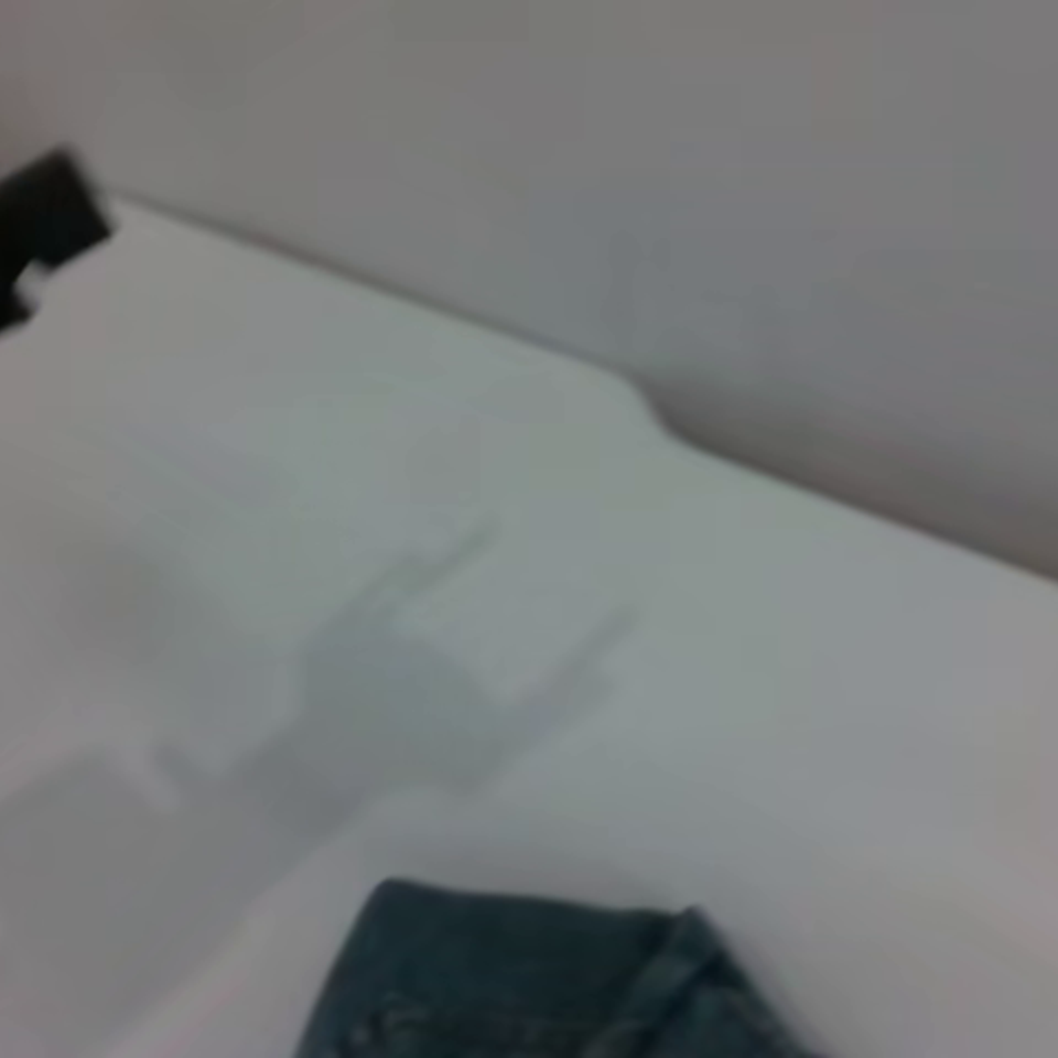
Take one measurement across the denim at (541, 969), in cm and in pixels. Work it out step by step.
Actual size: about 10.7 cm
Edge pixels: (331, 969), (739, 969)
Size in the image = 739 - 331 = 408 px
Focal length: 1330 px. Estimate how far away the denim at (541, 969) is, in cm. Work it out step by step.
Depth = focal length * actual size / size in the image = 1330 * 10.7 / 408 = 34.9 cm
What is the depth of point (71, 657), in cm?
47.7
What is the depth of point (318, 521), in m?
0.51
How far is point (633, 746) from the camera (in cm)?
40.7
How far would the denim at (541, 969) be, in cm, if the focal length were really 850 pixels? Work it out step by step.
Depth = focal length * actual size / size in the image = 850 * 10.7 / 408 = 22.3 cm
